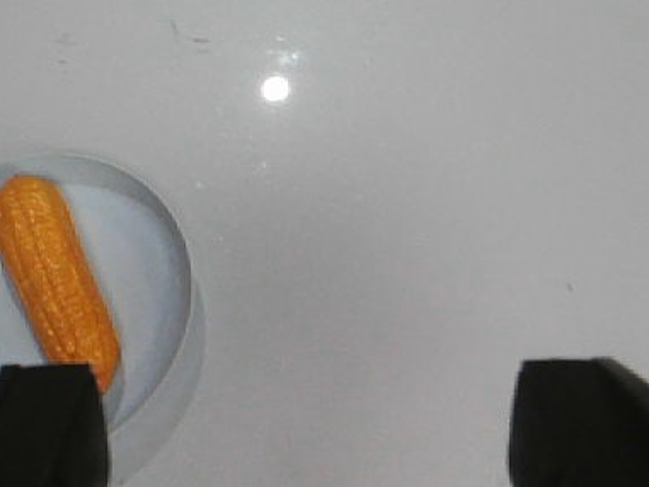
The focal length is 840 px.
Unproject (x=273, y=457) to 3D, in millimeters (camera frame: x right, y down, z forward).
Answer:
(-28, 115, 458)

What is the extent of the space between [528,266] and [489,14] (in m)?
0.174

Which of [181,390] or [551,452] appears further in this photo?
[181,390]

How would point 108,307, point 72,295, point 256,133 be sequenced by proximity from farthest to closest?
point 256,133, point 108,307, point 72,295

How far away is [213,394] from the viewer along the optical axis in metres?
0.469

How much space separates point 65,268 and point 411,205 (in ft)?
0.668

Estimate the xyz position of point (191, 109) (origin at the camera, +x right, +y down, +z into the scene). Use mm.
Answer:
(-85, -85, 529)

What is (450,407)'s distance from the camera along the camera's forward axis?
466 mm

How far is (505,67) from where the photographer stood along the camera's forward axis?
536 millimetres

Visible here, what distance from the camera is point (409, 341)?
47.8cm

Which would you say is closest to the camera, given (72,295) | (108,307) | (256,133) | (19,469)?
(19,469)

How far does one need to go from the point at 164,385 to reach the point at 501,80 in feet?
0.916

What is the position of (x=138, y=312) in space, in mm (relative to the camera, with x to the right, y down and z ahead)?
(-107, 40, 484)

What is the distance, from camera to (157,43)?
0.546 m

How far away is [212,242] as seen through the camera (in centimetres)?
49.9

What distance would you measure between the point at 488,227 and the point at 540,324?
0.063m

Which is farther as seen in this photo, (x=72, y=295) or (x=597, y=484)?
(x=72, y=295)

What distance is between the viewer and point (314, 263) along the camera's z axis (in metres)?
0.494

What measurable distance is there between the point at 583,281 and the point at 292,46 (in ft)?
0.762

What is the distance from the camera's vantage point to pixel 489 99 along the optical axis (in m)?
0.529

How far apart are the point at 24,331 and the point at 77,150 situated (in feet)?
0.385

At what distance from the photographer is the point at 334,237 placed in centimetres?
49.9
